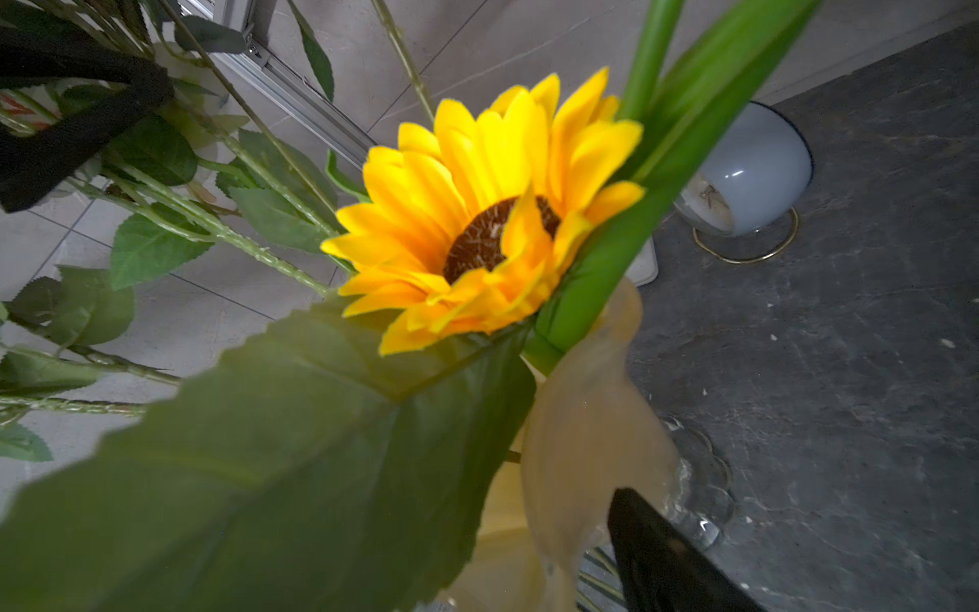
### Find the depth of the large leaf at column 93, row 311. No need to be exact.
roughly 158 millimetres

### how much do we shift the wrist sideways to center the fingers on the large leaf at column 93, row 311
No need to be exact.
left by 176 millimetres

